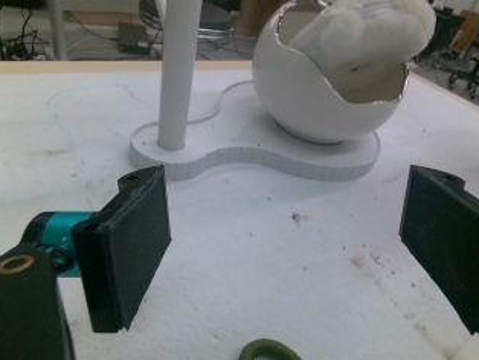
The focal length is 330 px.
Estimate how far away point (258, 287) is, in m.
0.183
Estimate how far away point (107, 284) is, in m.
0.069
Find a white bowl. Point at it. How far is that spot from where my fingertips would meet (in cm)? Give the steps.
Where the fingertips would meet: pixel (286, 201), depth ~ 11.2 cm
White bowl: pixel (328, 109), depth ~ 25.1 cm
Ahead = object depth - fingertip depth = 25.1 - 11.2 = 13.9 cm
Right of the fingertips ~ 4.5 cm
Down from the fingertips ~ -6.2 cm
Distance = sqrt(ahead**2 + right**2 + down**2) = sqrt(13.9**2 + 4.5**2 + (-6.2)**2) = 15.9 cm
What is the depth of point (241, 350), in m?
0.154
